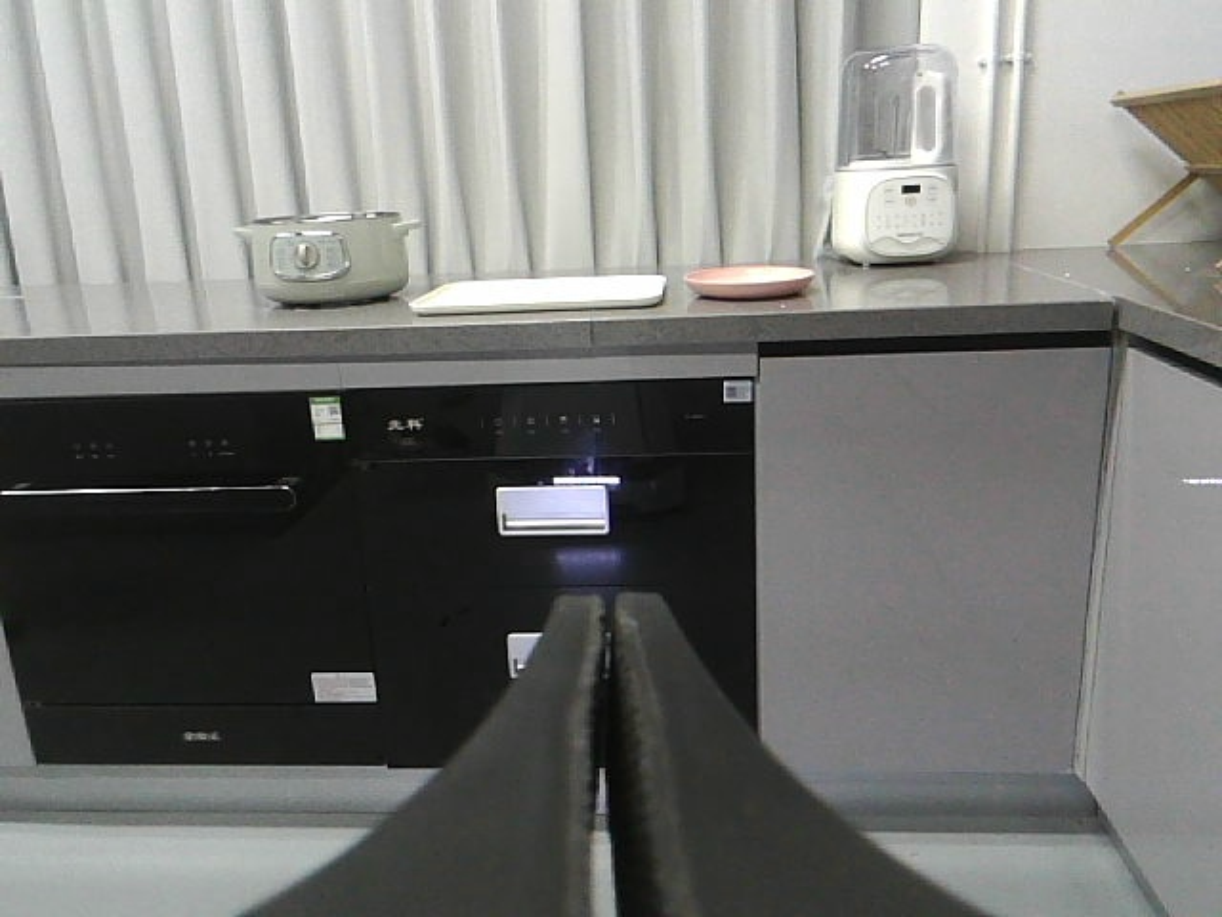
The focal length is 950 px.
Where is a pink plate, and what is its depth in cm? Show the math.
Location: (718, 287)
Opposite edges: (688, 282), (808, 282)
Apparent size = 808 − 688 = 120 px
Real size ≈ 17.4 cm
Distance from the camera = focal length × real size / apparent size = 950 × 17.4 / 120 = 137.8 cm
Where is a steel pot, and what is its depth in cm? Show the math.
Location: (312, 258)
Opposite edges: (252, 257), (405, 257)
Apparent size = 405 − 252 = 153 px
Real size ≈ 23.4 cm
Distance from the camera = focal length × real size / apparent size = 950 × 23.4 / 153 = 145.3 cm
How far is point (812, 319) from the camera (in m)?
1.260
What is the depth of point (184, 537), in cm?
142.5
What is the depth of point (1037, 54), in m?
1.719
